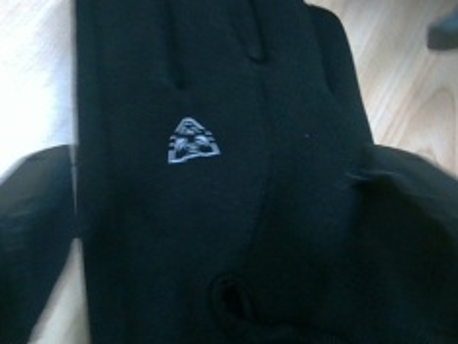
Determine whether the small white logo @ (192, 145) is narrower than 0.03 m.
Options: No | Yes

Yes

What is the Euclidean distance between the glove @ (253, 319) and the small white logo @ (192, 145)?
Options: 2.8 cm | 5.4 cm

5.4 cm

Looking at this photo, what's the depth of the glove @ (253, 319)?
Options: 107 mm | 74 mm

107 mm

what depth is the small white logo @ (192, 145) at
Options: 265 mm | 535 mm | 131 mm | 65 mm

131 mm

